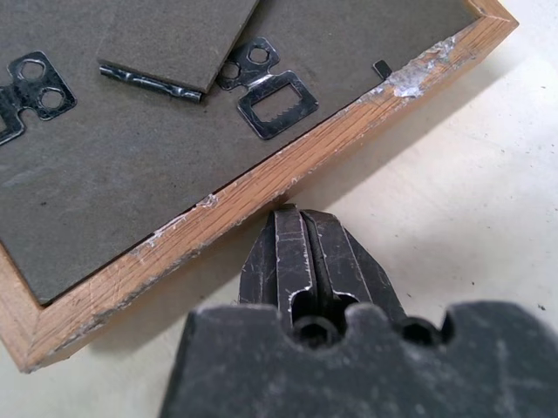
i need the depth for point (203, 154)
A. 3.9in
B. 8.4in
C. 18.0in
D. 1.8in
A
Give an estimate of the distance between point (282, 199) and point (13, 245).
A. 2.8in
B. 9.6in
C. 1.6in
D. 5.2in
A
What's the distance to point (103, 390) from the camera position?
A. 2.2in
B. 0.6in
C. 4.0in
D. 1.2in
C
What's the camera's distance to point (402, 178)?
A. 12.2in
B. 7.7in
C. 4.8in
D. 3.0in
C
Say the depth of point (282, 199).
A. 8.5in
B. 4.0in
B
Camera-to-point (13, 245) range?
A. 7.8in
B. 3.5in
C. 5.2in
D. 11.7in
B
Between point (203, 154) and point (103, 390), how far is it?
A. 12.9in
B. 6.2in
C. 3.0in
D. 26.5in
C
